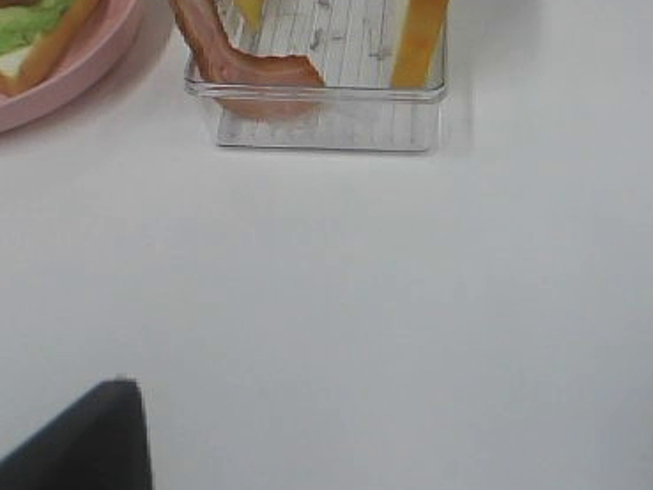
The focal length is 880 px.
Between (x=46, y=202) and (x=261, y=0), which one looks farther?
(x=261, y=0)

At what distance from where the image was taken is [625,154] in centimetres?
45.4

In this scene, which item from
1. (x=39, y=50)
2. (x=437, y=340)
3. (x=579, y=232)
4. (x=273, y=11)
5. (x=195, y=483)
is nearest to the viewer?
(x=195, y=483)

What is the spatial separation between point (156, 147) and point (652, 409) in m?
0.28

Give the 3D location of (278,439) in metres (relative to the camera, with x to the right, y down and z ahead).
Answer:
(-0.019, 0.080, 0.373)

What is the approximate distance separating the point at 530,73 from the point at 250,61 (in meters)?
0.16

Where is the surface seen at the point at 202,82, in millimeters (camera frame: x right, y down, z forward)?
(-62, -82, 446)

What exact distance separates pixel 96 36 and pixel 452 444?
0.33 meters

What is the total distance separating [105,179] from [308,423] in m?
0.18

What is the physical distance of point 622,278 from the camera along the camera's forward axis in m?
0.41

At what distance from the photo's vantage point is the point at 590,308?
399 millimetres

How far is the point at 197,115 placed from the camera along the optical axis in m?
0.49

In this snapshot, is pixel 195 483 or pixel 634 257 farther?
pixel 634 257

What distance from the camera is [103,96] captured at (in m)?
0.51

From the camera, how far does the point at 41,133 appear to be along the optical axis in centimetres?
49.3

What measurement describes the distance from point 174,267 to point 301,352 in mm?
79

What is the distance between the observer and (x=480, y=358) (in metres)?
0.39

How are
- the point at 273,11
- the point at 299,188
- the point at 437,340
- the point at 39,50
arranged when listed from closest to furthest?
the point at 437,340 < the point at 299,188 < the point at 39,50 < the point at 273,11

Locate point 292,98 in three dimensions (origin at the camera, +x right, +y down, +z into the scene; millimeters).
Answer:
(-17, -74, 443)

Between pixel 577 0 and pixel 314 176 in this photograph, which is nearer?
pixel 314 176

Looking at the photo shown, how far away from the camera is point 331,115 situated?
0.45m

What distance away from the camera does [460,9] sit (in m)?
0.54

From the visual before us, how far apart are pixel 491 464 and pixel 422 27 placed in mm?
221
